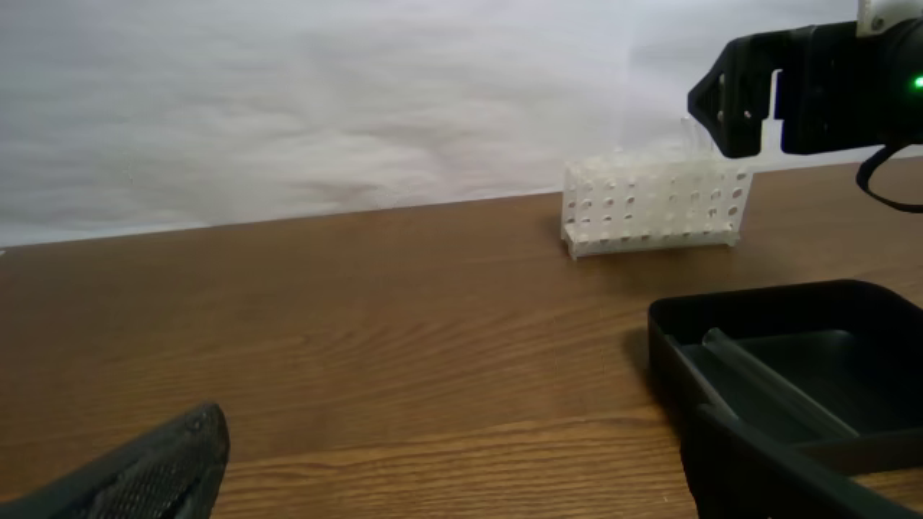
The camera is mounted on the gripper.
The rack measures 103mm across.
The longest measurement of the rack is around 183mm.
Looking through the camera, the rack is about 466mm away.
